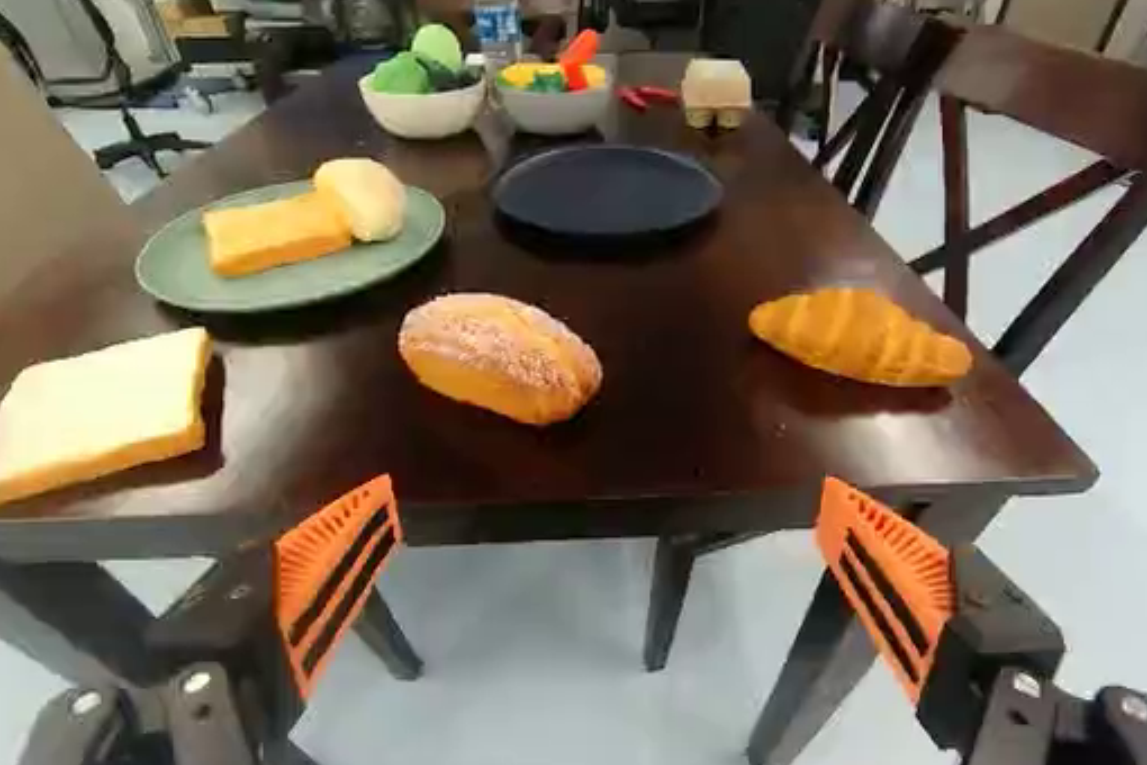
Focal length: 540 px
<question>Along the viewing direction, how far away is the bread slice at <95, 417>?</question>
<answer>0.298 meters</answer>
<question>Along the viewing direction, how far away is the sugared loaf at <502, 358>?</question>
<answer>0.300 meters</answer>
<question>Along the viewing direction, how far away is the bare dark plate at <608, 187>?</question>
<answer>0.605 meters</answer>
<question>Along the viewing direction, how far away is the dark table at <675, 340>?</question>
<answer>0.397 meters</answer>
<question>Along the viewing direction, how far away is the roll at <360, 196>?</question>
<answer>0.469 meters</answer>
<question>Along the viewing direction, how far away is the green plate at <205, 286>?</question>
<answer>0.425 meters</answer>
